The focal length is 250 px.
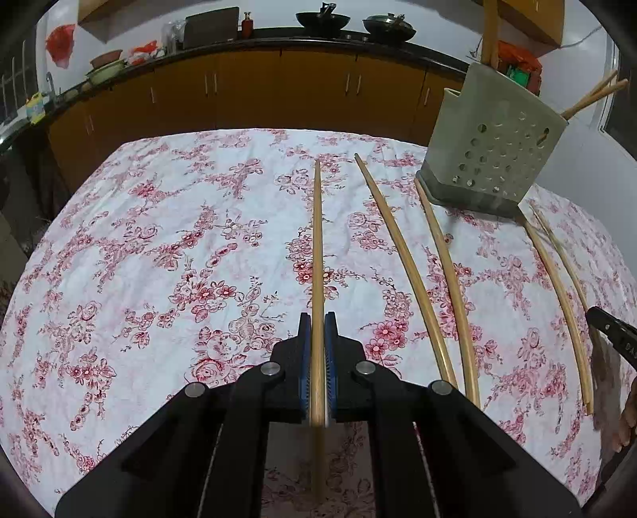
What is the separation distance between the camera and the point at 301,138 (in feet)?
0.905

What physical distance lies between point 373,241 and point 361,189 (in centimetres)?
6.4

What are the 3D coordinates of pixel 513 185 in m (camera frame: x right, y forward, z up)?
(0.207, 0.190, 0.077)

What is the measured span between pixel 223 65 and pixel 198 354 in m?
1.377

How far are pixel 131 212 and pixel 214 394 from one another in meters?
0.193

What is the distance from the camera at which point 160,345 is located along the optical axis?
11.1 cm

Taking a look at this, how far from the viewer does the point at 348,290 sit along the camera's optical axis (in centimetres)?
14.6

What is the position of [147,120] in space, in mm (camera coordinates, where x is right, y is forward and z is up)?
(-1065, 1081, 866)

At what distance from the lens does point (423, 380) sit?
4.43 inches

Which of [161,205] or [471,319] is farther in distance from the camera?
[161,205]

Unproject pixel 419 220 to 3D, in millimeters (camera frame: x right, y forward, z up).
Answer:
(87, 195, 33)

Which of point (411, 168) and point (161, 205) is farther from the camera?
point (411, 168)

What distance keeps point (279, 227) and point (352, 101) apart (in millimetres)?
1240

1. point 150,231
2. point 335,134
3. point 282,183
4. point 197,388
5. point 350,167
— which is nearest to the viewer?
point 197,388

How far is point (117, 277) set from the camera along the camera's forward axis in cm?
13.3

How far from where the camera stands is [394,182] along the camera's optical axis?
9.02 inches

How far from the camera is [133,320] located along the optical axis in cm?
11.7

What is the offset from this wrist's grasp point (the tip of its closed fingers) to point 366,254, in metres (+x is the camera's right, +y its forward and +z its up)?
(0.034, 0.035, 0.038)

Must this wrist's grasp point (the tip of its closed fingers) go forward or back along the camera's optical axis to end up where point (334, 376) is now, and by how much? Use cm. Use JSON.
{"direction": "back", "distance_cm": 5.2}

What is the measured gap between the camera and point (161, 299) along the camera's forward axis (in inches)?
5.06

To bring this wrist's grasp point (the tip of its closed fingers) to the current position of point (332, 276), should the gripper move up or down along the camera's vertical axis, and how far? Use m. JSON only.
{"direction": "up", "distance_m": 0.024}

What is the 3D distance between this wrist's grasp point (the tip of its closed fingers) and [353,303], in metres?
0.025

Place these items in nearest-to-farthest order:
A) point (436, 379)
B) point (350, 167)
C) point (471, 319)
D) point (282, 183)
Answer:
point (436, 379)
point (471, 319)
point (282, 183)
point (350, 167)

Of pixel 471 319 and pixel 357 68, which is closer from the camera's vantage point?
pixel 471 319

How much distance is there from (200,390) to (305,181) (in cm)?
18.8

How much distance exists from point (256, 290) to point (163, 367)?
0.237ft

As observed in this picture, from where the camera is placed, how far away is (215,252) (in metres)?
0.156
